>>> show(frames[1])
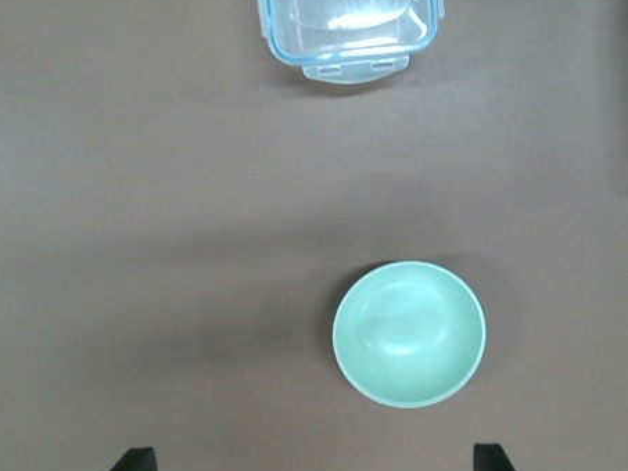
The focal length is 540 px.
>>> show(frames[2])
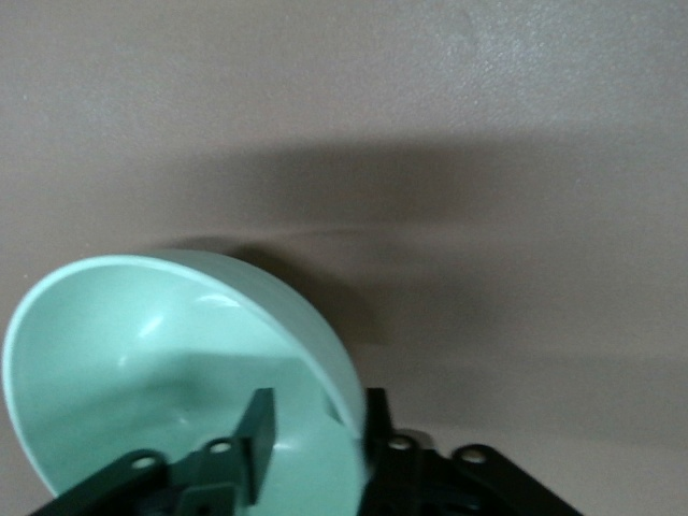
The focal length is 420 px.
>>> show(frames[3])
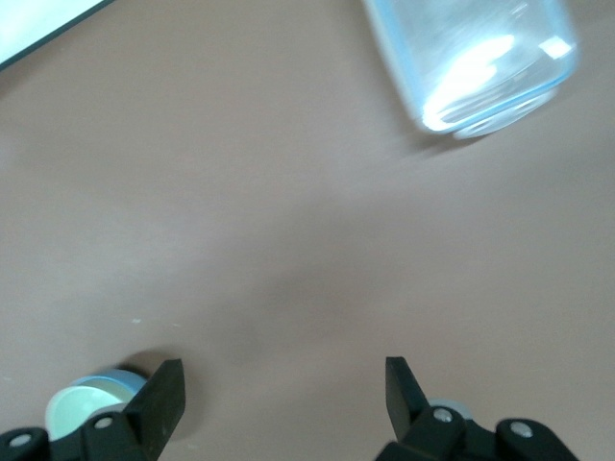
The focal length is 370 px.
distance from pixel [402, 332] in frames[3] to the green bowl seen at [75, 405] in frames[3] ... 428 mm.
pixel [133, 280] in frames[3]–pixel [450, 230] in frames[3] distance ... 408 mm.
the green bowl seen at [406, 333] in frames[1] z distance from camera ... 502 mm.
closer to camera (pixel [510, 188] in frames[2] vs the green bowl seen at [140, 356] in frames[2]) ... Pixel [510, 188] in frames[2].
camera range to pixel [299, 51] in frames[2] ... 136 mm.
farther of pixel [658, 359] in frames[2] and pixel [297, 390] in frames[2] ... Pixel [297, 390] in frames[2].
